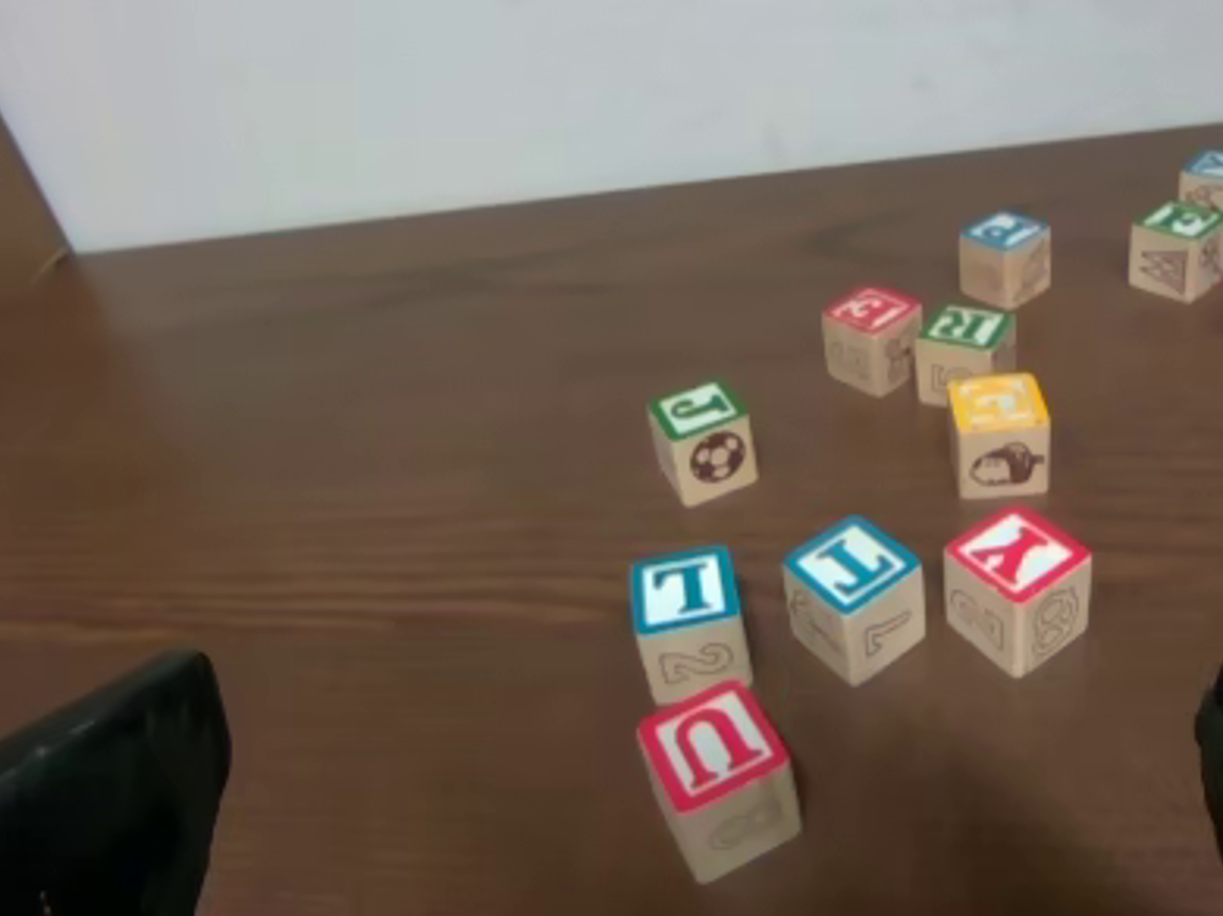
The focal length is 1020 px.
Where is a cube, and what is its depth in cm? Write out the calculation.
Location: (854, 581)
Edges: (806, 547), (906, 647)
Span in the image = sqrt((906 - 806)^2 + (647 - 547)^2) = 141 px
Physical span ≈ 4.1 cm
Distance from the camera = focal length * physical span / span in the image = 1020 * 4.1 / 141 = 29.7 cm
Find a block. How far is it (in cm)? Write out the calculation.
Location: (1020, 566)
Edges: (960, 537), (1075, 635)
Span in the image = sqrt((1075 - 960)^2 + (635 - 537)^2) = 151 px
Physical span ≈ 4.2 cm
Distance from the camera = focal length * physical span / span in the image = 1020 * 4.2 / 151 = 28.4 cm
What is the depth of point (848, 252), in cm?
51.5
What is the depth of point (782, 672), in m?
0.300
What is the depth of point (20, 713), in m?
0.336
